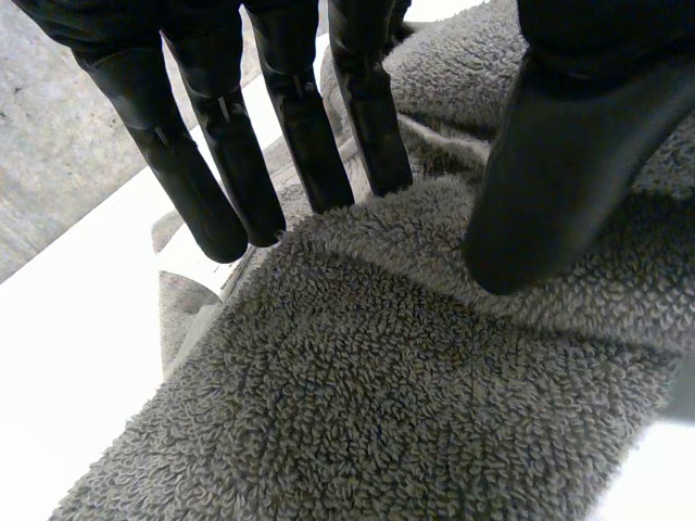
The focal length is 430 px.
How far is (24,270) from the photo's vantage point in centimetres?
51.8

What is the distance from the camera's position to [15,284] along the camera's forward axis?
1.606 feet

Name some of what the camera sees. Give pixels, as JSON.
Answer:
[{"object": "towel", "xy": [381, 391]}]

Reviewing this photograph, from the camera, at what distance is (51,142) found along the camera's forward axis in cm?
57.4

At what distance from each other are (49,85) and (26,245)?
22.0 centimetres

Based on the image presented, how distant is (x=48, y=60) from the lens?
0.569 meters

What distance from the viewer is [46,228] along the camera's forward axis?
0.570 metres

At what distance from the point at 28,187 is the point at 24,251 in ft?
0.277

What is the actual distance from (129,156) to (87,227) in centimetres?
15.0

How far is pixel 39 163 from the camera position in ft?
1.850

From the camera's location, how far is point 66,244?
537mm

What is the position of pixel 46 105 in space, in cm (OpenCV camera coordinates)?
(-40.7, -21.3, 56.8)

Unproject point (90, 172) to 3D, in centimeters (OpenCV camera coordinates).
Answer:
(-37.3, -13.3, 61.1)

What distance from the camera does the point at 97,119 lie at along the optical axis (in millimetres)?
617
